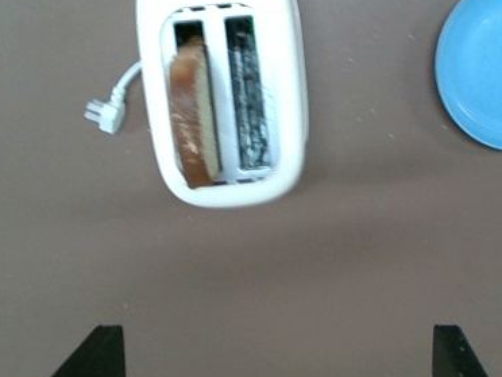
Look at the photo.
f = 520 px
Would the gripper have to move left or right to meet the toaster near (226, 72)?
left

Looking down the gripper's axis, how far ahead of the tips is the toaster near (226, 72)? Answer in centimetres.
28.6 centimetres

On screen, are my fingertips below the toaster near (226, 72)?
yes

